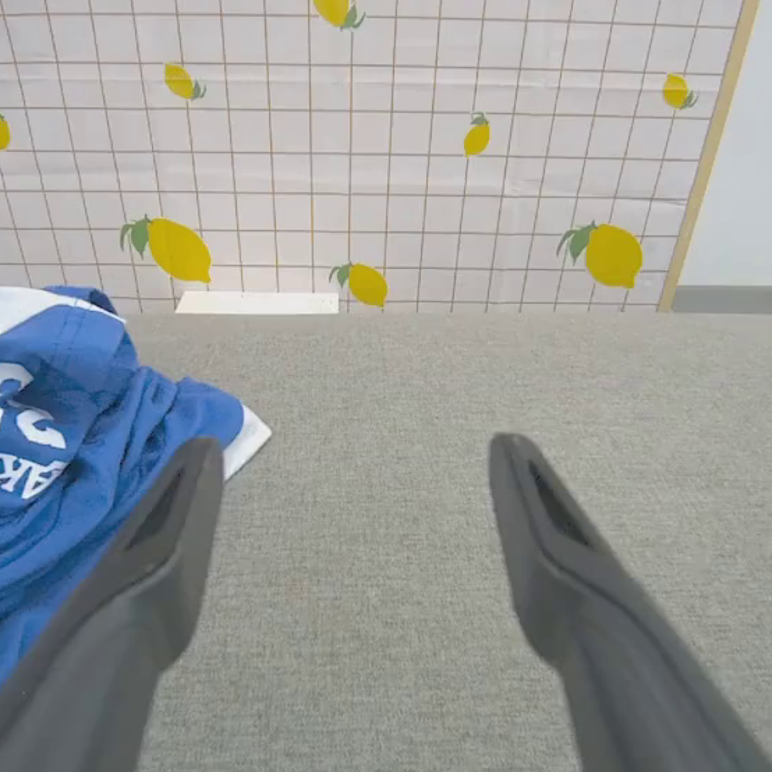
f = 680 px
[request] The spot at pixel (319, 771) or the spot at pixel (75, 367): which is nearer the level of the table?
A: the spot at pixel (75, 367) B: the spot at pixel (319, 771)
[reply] B
